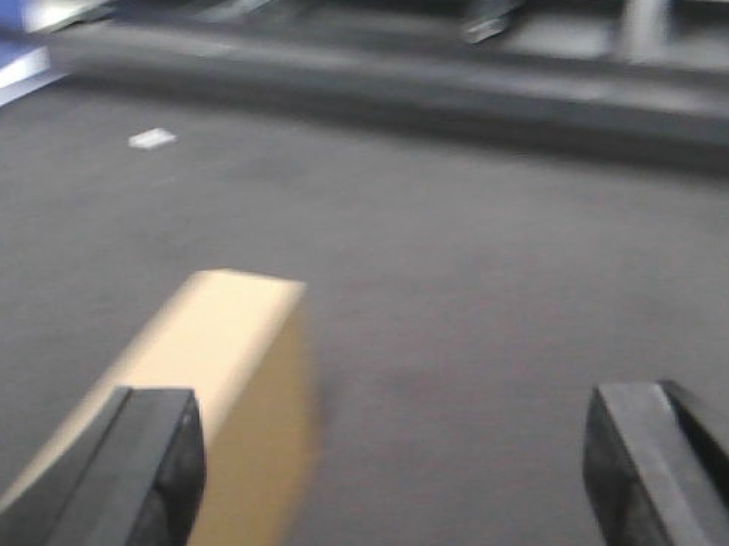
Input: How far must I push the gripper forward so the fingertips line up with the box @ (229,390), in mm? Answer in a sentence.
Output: The approach-axis offset between the TCP and the box @ (229,390) is 205 millimeters.
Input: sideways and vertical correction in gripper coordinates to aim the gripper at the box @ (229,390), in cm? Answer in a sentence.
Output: The gripper should go 7.3 centimeters to the left and 13.0 centimeters down.
